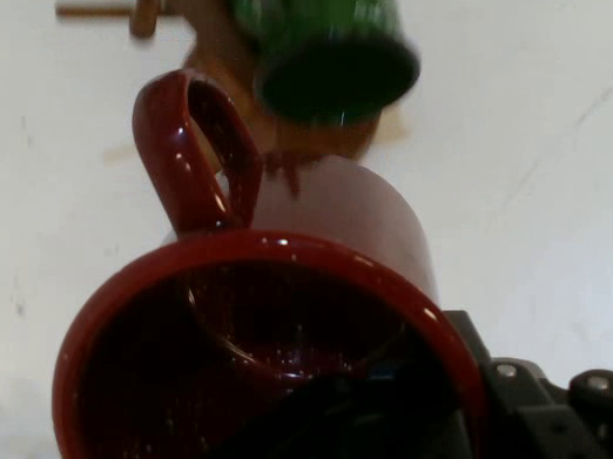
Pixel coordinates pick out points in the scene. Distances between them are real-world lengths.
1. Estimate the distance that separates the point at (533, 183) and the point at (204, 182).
13.5 inches.
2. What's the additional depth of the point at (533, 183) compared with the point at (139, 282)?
12.1 inches.
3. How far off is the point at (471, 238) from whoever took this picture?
17.5 inches.
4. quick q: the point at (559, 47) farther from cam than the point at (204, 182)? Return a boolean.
True
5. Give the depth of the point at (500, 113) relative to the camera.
18.0 inches.
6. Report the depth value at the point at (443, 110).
18.4 inches.
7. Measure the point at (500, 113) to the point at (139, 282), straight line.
14.5 inches.
